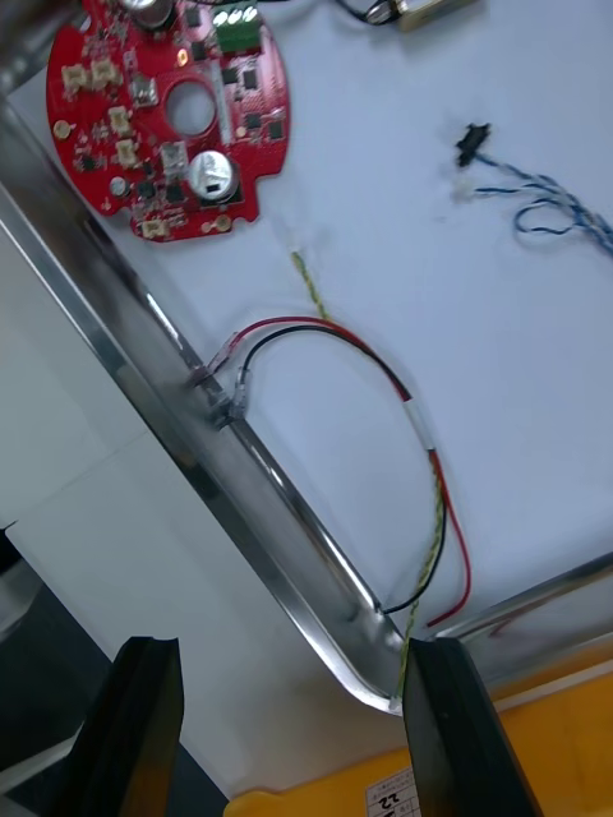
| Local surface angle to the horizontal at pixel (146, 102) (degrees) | 13 |
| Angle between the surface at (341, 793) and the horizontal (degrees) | 89 |
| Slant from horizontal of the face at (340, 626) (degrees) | 83 |
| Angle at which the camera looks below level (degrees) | 70 |
